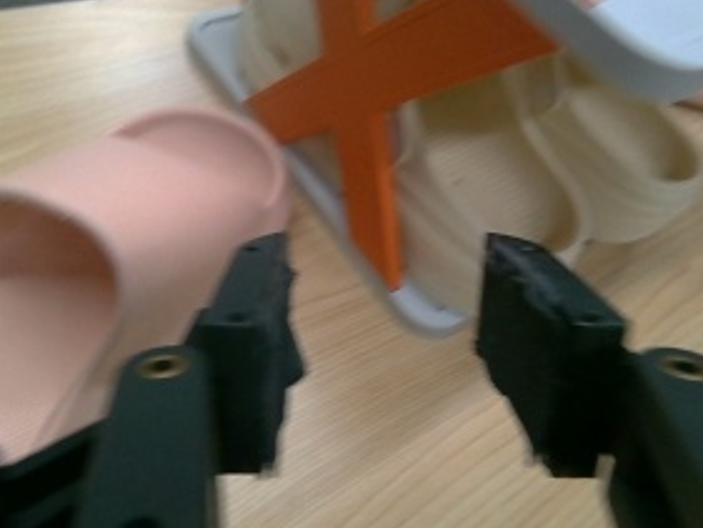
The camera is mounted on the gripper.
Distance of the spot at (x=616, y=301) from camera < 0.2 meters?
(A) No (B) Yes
A
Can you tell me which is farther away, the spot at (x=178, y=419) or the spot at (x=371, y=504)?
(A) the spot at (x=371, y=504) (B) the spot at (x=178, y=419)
A
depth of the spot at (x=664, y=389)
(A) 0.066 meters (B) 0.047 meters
A
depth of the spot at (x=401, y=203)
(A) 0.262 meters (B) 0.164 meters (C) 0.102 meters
A
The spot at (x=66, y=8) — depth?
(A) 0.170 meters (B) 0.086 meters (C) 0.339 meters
C
